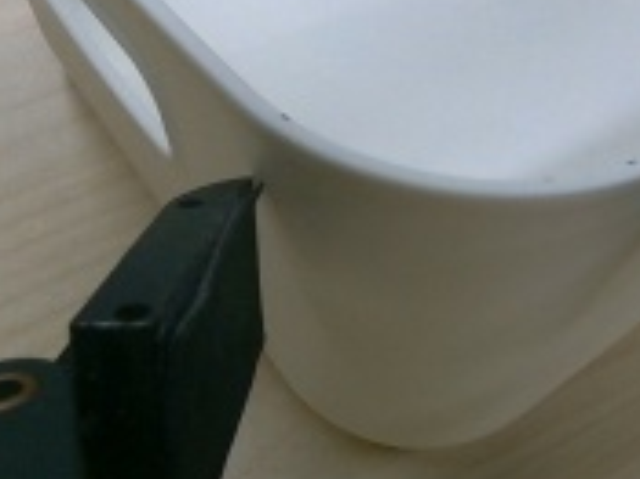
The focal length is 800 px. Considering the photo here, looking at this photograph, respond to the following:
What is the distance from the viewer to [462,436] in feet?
0.525

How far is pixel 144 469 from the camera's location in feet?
0.237

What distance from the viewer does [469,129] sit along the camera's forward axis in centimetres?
20.7

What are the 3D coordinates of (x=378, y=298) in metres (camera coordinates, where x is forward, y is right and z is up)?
(0.096, 0.007, -0.007)

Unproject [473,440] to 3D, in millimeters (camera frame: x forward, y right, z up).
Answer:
(165, 32, -41)

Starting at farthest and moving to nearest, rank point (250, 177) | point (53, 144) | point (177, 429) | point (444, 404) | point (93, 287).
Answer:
1. point (53, 144)
2. point (93, 287)
3. point (444, 404)
4. point (250, 177)
5. point (177, 429)

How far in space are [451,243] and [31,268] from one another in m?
0.135

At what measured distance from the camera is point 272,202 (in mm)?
96

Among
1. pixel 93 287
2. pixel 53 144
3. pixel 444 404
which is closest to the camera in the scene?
pixel 444 404

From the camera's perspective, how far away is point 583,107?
0.211 metres

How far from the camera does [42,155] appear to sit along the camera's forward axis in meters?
0.213

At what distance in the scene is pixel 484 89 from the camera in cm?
21.5

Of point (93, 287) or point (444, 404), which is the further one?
point (93, 287)

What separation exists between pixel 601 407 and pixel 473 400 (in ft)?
0.161

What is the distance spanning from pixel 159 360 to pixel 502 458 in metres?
0.112

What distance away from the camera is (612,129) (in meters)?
0.206

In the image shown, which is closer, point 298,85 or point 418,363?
point 418,363

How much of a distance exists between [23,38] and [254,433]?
14.2 cm

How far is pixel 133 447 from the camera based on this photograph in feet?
0.236

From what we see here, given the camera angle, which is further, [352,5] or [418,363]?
[352,5]

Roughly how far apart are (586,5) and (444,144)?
0.075 m

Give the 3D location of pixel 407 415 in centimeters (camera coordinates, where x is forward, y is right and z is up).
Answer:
(13.8, 1.5, -3.0)

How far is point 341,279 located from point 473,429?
76mm
